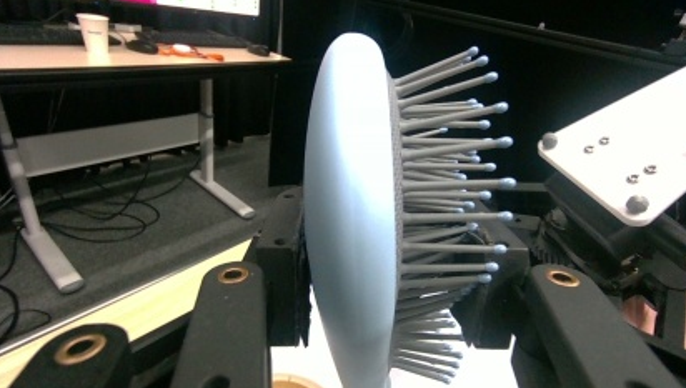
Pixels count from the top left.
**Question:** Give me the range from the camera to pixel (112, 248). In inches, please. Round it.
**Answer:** Approximately 55 in.

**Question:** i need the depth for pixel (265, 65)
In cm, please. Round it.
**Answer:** Approximately 122 cm.

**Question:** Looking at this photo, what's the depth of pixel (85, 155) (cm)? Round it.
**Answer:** Approximately 140 cm.

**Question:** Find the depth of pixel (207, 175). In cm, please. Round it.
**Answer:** Approximately 183 cm.

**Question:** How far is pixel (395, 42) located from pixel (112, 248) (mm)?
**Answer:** Approximately 1353 mm.

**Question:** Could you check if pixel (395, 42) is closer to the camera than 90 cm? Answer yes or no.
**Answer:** No.

